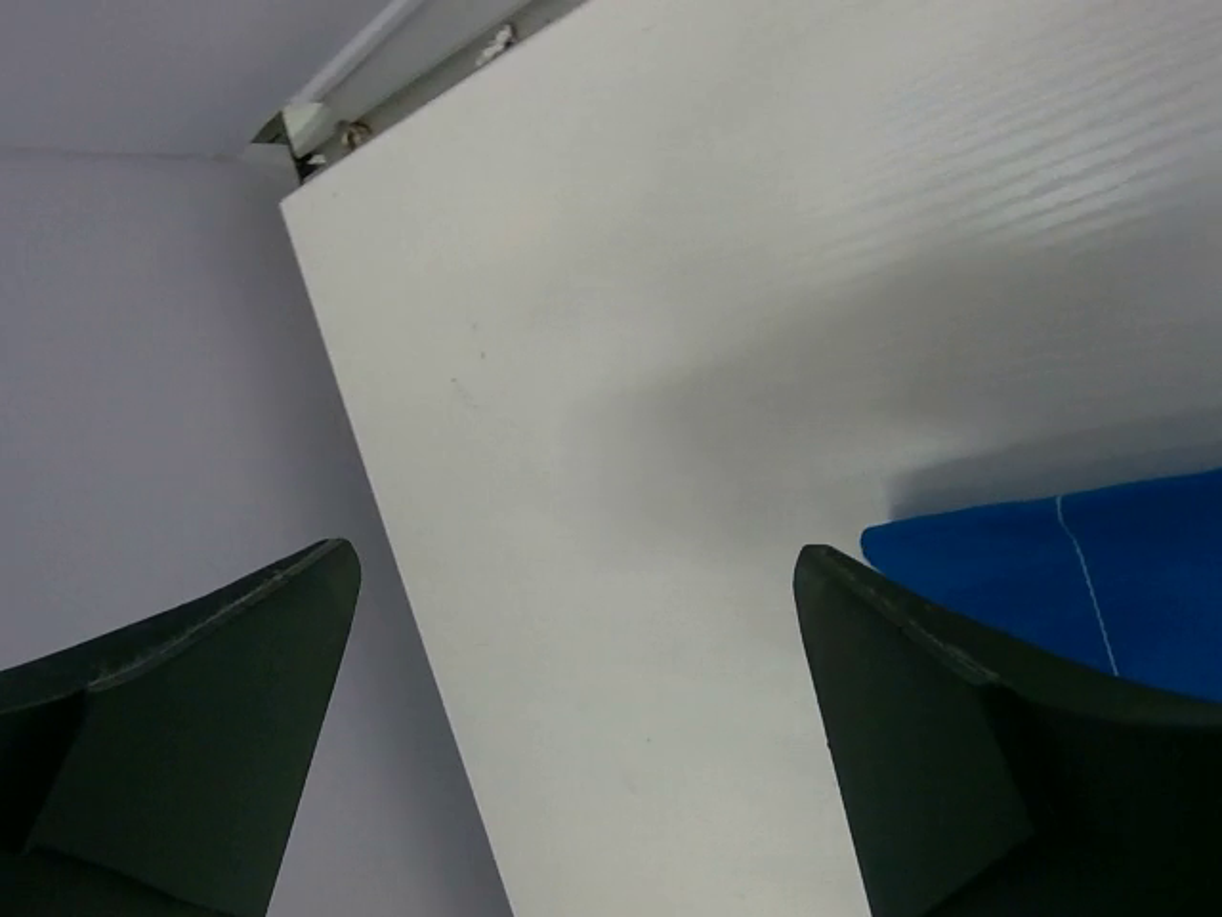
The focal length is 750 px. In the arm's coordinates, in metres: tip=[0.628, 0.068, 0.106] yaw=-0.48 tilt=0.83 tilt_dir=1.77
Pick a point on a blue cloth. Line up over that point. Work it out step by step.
Blue cloth: at (1104, 577)
Going straight down, the gripper lands at: (741, 469)
Error right in the image ≈ 0.090 m
Error up in the image ≈ -0.007 m
Image right, in the arm's axes = (cos(yaw), sin(yaw)) = (cos(-0.48), sin(-0.48)) = (0.887, -0.462)
Image up, in the arm's axes = (-sin(yaw), cos(yaw)) = (0.462, 0.887)
Move = error right * image right + error up * image up = 0.090 * (0.887, -0.462) + (-0.007) * (0.462, 0.887) = (0.077, -0.048) m
Goal = tip + move = (0.628, 0.068) + (0.077, -0.048) = (0.705, 0.020) m
Length of the move = sqrt(0.077^2 + (-0.048)^2) = 0.091 m
Lined up before the move (within 0.02 m)? 0.091 >= 0.02, so no
